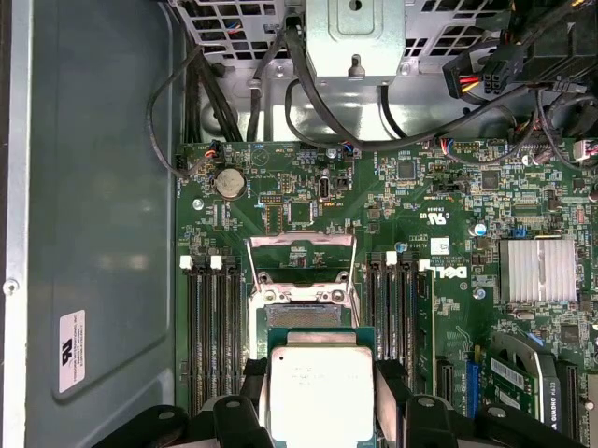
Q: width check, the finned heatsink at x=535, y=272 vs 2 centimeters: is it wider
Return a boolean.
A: true
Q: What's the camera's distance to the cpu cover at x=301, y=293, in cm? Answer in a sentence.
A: The camera sees the cpu cover at x=301, y=293 at a depth of 25.0 centimeters.
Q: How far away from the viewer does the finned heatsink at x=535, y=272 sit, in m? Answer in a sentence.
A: The finned heatsink at x=535, y=272 sits 0.242 meters from the camera.
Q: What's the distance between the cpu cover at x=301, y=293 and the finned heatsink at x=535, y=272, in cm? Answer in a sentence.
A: Measured point to point, the cpu cover at x=301, y=293 and the finned heatsink at x=535, y=272 are 15.6 centimeters apart.
